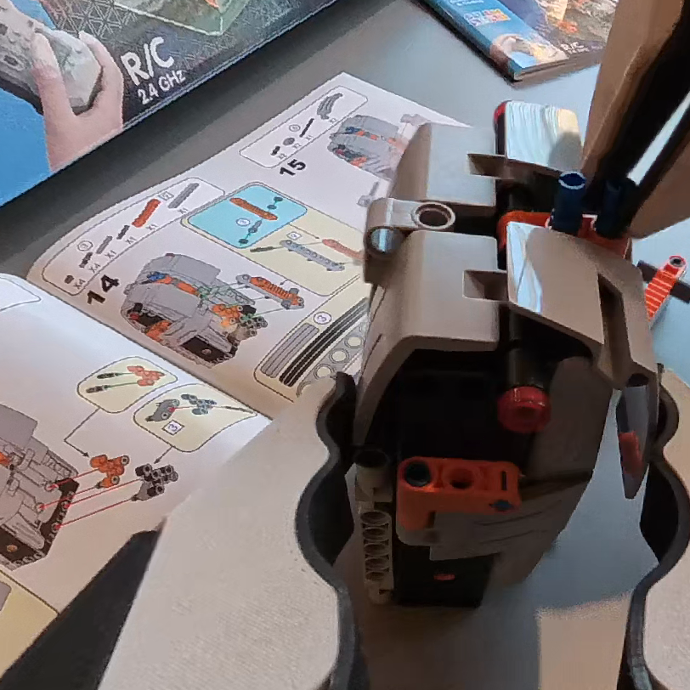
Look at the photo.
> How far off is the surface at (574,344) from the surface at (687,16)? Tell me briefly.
Roughly 5.4 cm.
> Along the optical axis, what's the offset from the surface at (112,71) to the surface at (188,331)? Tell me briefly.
About -4.6 cm.
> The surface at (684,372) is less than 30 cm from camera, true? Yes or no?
yes
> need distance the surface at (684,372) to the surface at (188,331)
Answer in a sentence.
It comes to 17.6 cm.
